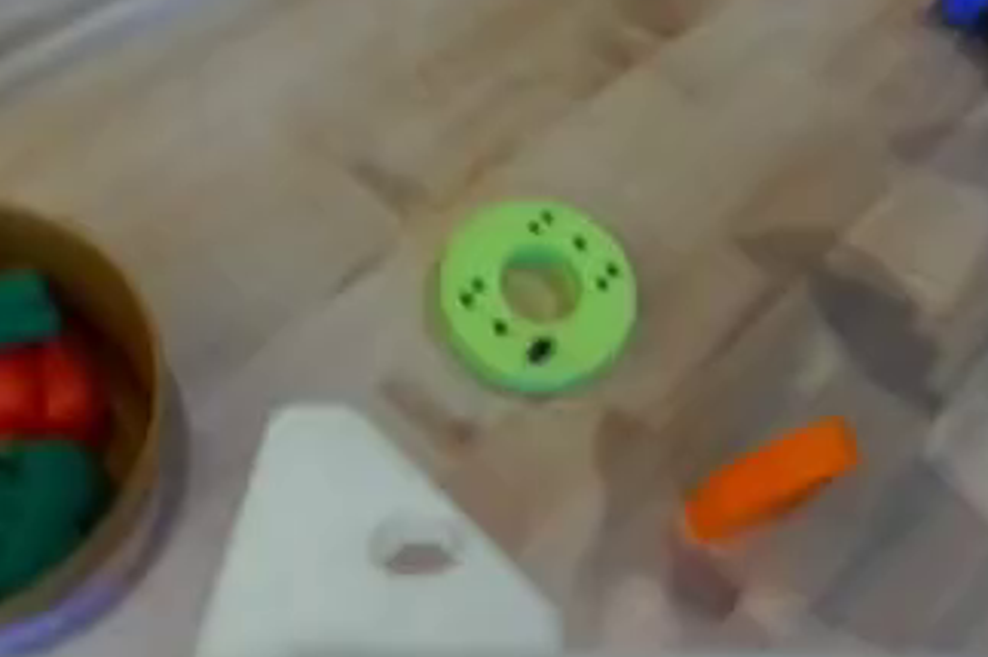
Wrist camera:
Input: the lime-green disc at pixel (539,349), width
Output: around 8.9 centimetres
